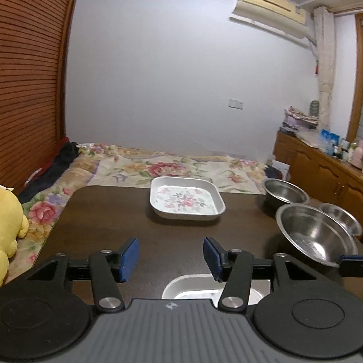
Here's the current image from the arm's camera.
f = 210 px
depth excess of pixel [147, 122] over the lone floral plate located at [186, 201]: 167.1 cm.
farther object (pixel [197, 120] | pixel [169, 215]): Pixel [197, 120].
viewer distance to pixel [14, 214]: 48.0 cm.
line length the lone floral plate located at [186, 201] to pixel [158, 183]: 8.2 cm.
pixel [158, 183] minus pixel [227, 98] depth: -160.0 cm.
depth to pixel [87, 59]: 173.9 cm.
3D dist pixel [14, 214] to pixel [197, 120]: 195.8 cm.
